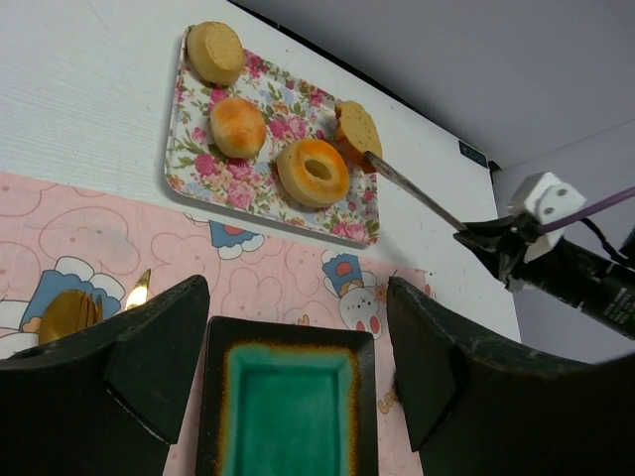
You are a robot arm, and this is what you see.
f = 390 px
The bread near [214, 49] has a width of 60mm.
Between the flowered tray near [299, 111] and the plate near [288, 409], the object deeper in the scene is the flowered tray.
The bread near [214, 49] appears at a camera distance of 413mm.
